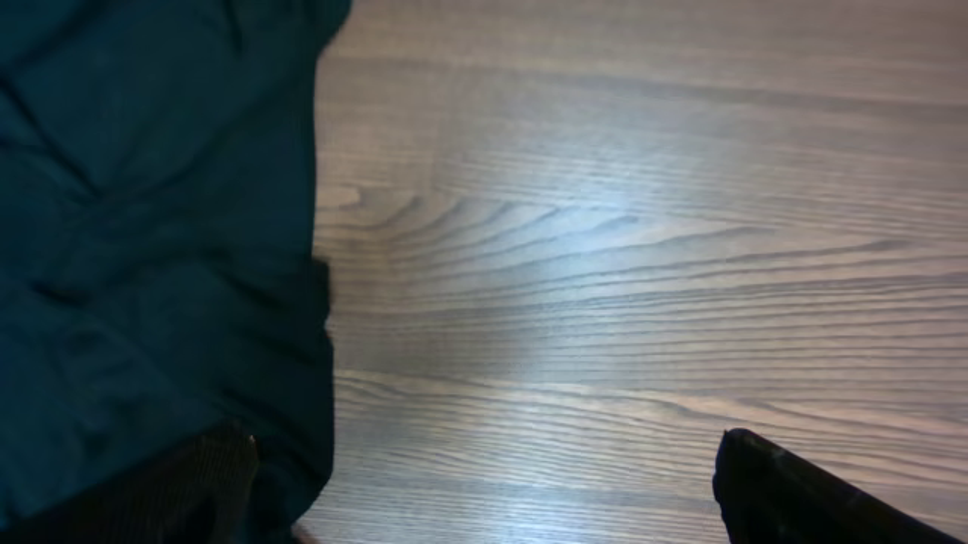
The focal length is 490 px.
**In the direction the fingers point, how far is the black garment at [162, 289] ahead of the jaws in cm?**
Approximately 20.1 cm.

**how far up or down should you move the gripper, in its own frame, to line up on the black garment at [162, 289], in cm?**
It's 7.3 cm down in the gripper's frame.

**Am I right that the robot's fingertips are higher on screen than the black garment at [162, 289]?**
No.

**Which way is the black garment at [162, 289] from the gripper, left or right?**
Hmm, left.

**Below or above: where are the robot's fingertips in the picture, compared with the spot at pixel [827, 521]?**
In the picture, the robot's fingertips are above the spot at pixel [827, 521].

